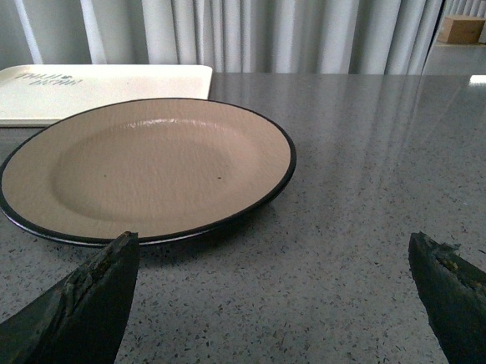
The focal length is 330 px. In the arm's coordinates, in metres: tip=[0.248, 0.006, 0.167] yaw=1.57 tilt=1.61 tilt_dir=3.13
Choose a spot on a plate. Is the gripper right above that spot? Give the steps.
Plate: pixel (166, 169)
Spot straight below the gripper: below the image
Offset right in the image ≈ -0.073 m
Offset up in the image ≈ 0.179 m
Image right, in the arm's axes = (cos(yaw), sin(yaw)) = (cos(1.57), sin(1.57)) = (0.001, 1.000)
Image up, in the arm's axes = (-sin(yaw), cos(yaw)) = (-1.000, 0.001)
Move = offset right · image right + offset up · image up = -0.073 · (0.001, 1.000) + 0.179 · (-1.000, 0.001) = (-0.179, -0.073) m
Target = tip + move = (0.248, 0.006) + (-0.179, -0.073) = (0.069, -0.067) m
Length of the move = √((-0.179)² + (-0.073)²) = 0.193 m
Lined up (within 0.02 m)? 0.193 ≥ 0.02, so no
